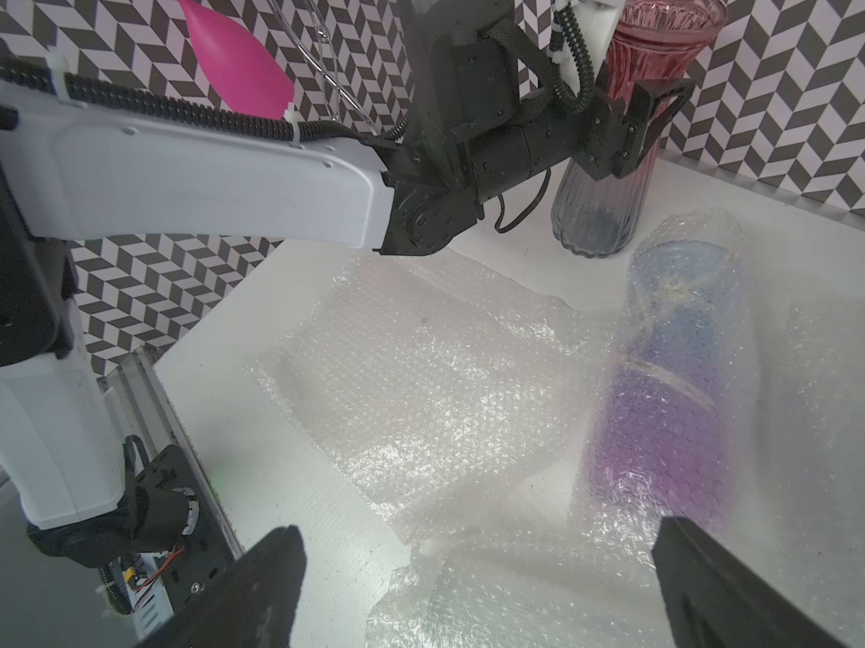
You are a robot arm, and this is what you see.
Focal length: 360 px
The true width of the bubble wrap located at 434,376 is 295 millimetres.
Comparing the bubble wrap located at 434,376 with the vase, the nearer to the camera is the vase.
